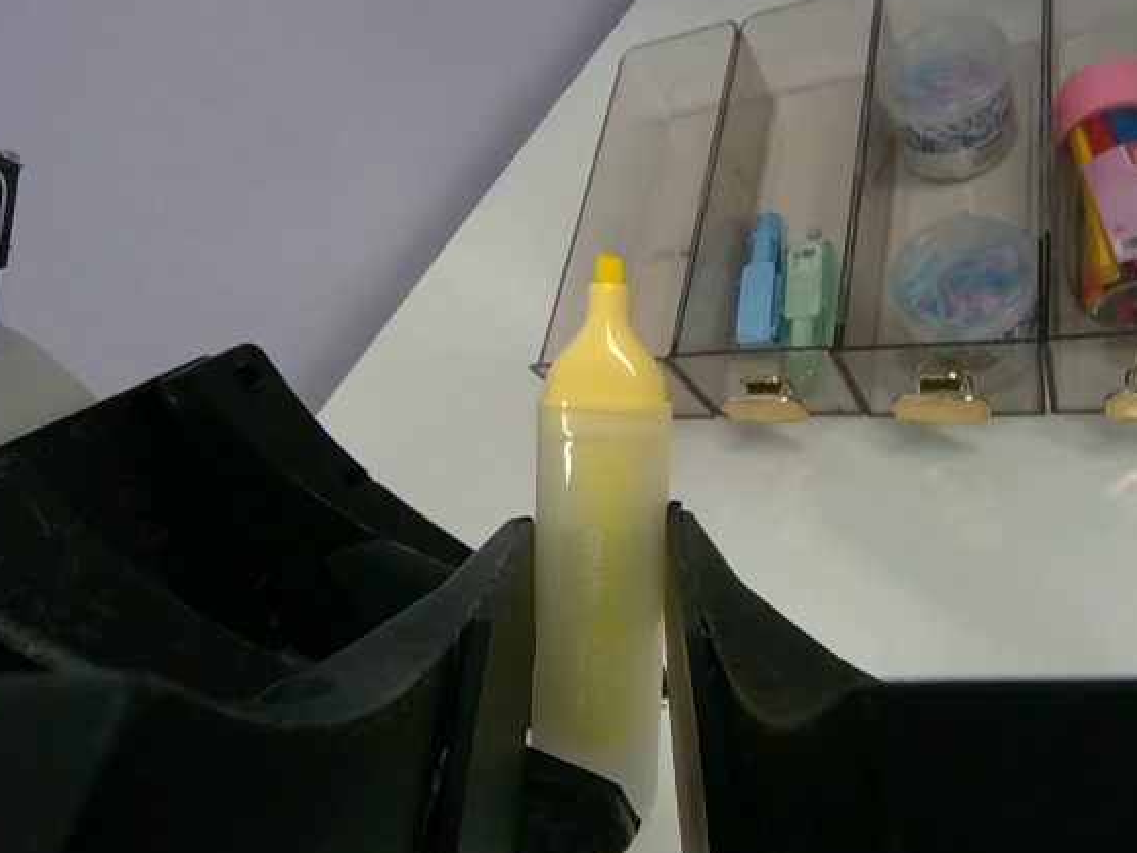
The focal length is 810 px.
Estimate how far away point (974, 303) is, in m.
0.34
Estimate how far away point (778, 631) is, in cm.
9.1
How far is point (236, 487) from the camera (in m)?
0.17
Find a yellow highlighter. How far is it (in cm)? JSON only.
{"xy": [606, 410], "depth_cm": 13.6}
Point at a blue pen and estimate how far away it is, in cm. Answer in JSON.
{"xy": [759, 307], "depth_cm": 42.5}
